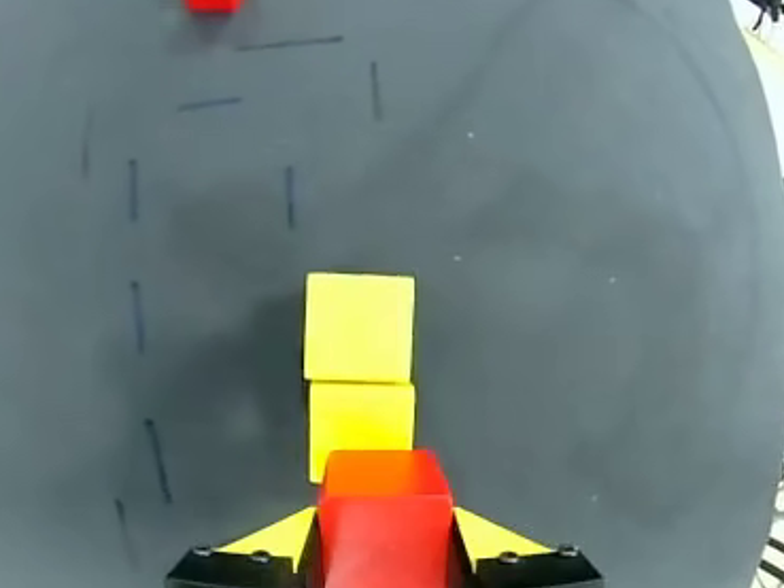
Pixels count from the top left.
Which of the red cube at (385, 510) or the yellow cube at (360, 315) leaves more empty space between itself and the top of the image?
(A) the yellow cube
(B) the red cube
(B)
Which of the yellow cube at (360, 315) or the red cube at (385, 510) has the larger y coordinate if y increases downward in the image?
(A) the yellow cube
(B) the red cube
(B)
